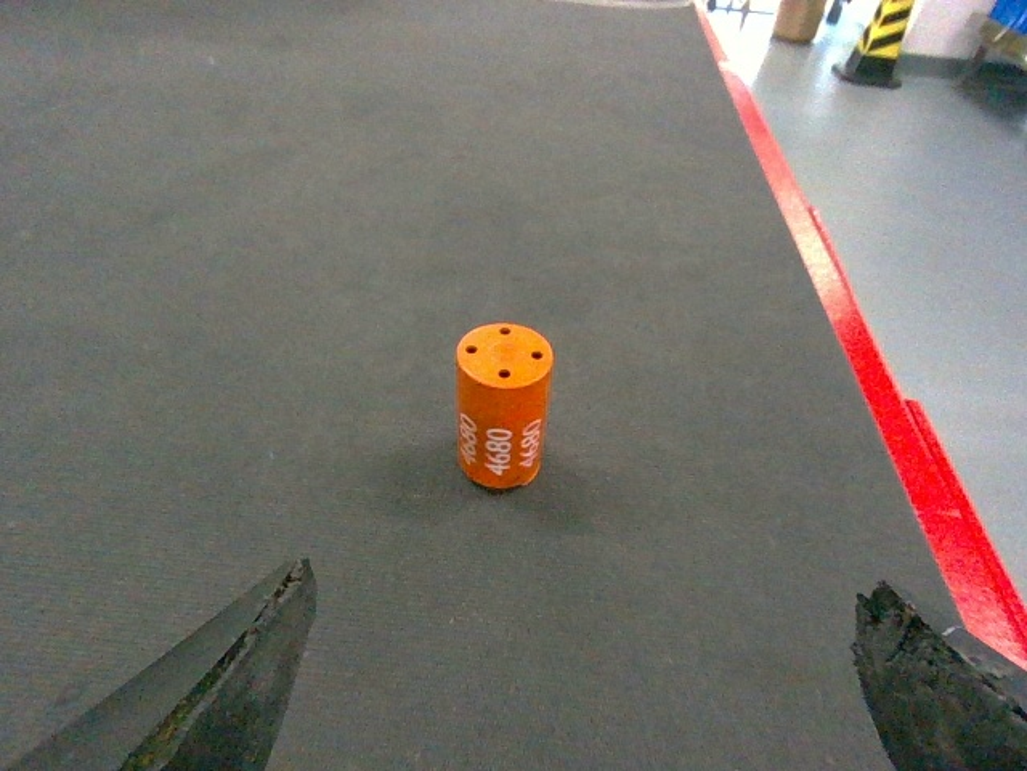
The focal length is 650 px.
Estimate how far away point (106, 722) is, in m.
0.07
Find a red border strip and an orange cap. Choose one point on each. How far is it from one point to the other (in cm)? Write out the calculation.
Red border strip: at (989, 603), depth: about 31.2 cm
Orange cap: at (504, 360), depth: about 29.7 cm
Offset across the image: about 26.4 cm
Depth offset = 31.2 - 29.7 = 1.5 cm
Total distance = sqrt(offset across the image^2 + depth offset^2) = sqrt(26.4^2 + 1.5^2) = 26.4 cm
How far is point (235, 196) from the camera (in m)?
0.55
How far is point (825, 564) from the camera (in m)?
0.32
